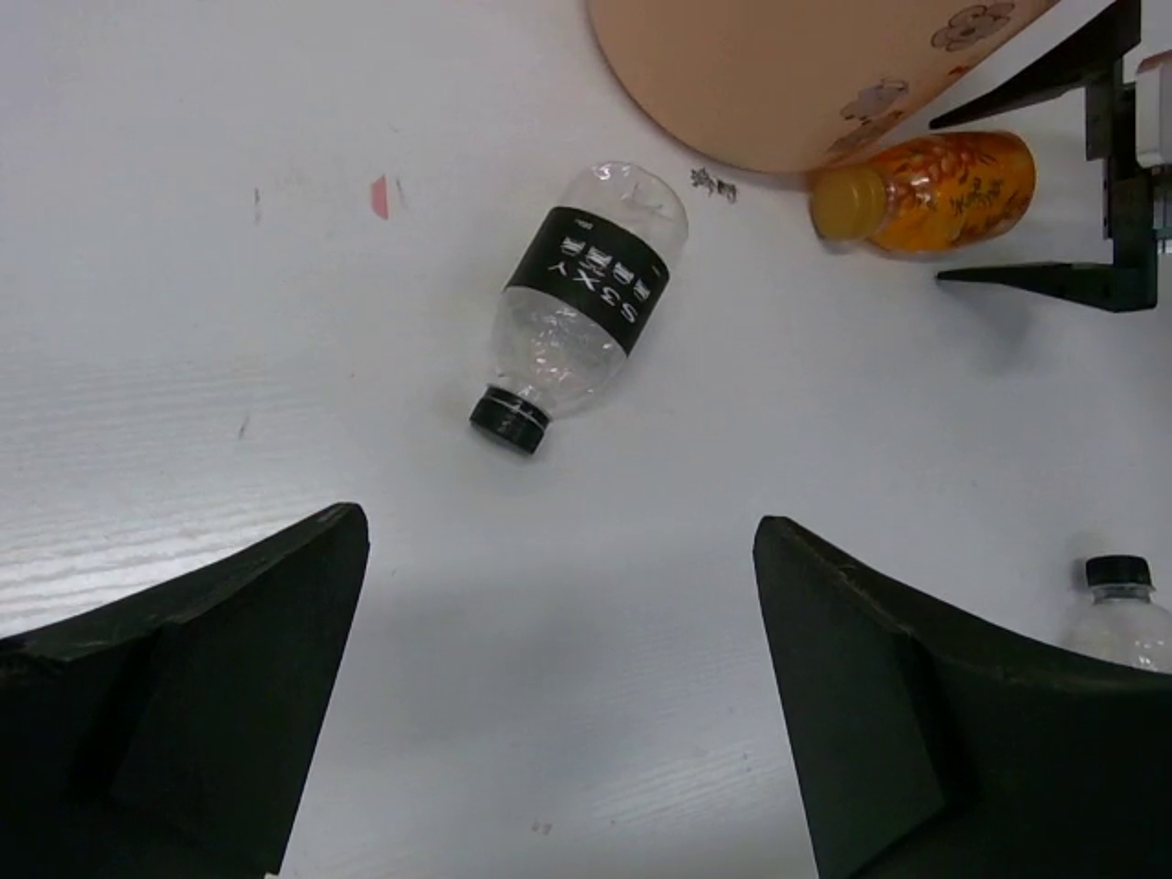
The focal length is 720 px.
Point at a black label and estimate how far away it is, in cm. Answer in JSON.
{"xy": [583, 260], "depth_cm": 29.7}
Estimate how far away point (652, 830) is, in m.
0.318
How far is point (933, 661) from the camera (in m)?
0.073
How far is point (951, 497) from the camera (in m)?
0.410
